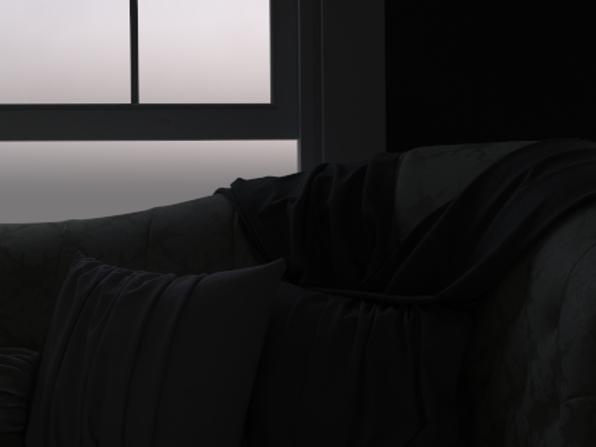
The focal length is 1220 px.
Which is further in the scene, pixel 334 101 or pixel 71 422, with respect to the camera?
pixel 334 101

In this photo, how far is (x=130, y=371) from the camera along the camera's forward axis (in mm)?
2477

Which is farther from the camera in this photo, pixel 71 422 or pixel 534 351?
pixel 71 422

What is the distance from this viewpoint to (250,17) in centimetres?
353

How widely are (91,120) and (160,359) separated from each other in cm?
119

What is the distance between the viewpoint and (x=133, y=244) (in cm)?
291

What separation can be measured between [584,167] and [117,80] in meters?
1.54

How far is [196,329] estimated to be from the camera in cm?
250

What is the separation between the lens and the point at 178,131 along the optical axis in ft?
11.4

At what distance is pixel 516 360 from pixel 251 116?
4.57ft

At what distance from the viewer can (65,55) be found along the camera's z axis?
137 inches

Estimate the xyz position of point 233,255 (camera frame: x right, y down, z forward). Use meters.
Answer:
(-0.15, 0.08, 2.87)

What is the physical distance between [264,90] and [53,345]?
118 cm

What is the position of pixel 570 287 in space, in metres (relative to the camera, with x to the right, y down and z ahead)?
(0.48, 0.11, 2.15)

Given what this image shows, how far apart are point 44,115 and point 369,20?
95cm

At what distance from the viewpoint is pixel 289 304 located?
8.62 ft

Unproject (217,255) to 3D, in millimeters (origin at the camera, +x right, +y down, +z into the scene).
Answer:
(-189, 76, 2866)

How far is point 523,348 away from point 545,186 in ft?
1.10

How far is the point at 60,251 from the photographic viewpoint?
114 inches

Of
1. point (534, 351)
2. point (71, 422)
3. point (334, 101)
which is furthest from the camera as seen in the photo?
point (334, 101)

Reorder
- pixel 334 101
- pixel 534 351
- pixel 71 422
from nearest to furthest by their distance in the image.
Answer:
pixel 534 351
pixel 71 422
pixel 334 101

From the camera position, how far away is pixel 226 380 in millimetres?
2478
